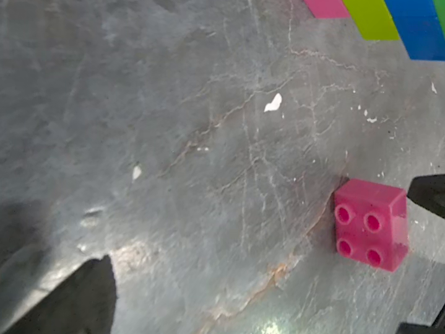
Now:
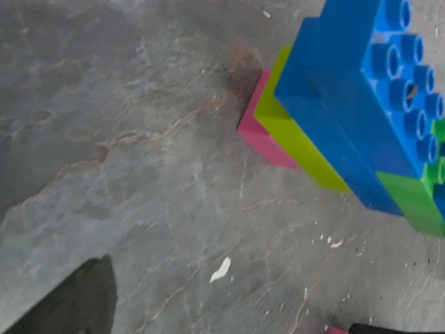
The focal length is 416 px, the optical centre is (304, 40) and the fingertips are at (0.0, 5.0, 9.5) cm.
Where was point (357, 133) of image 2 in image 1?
out of view
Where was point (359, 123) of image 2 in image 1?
out of view
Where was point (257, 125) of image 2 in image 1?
out of view
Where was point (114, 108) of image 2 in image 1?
out of view
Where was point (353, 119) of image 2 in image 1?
out of view
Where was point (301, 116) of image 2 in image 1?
out of view
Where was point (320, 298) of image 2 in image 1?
[359, 167]
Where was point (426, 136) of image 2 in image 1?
out of view
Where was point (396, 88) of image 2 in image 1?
out of view
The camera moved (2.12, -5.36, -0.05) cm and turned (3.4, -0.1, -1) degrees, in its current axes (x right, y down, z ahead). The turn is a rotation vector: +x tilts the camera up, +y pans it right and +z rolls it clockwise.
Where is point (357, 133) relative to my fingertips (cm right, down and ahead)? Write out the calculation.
Match in image 1: out of view, so can't triangulate
Depth ≈ 13.6 cm
Right of the camera = (x - centre x) × depth / focal length = (357 - 304) × 13.6 / 416 = 1.7 cm
Down from the camera = (y - centre y) × depth / focal length = (133 - 40) × 13.6 / 416 = 3.0 cm
Offset = (right, down, depth) - fingertips = (1.7, 3.0, 13.6) - (0.0, 5.0, 9.5) = (1.7, -2.0, 4.1) cm
If I closed now, would that point be between the fingertips? no
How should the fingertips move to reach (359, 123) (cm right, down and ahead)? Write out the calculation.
Match in image 1: out of view, so can't triangulate
Depth ≈ 13.0 cm
Right of the camera ≈ 1.7 cm
Down from the camera ≈ 2.4 cm
Offset = (right, down, depth) - fingertips = (1.7, 2.4, 13.0) - (0.0, 5.0, 9.5) = (1.7, -2.6, 3.5) cm
If I closed now, would that point be between the fingertips? no
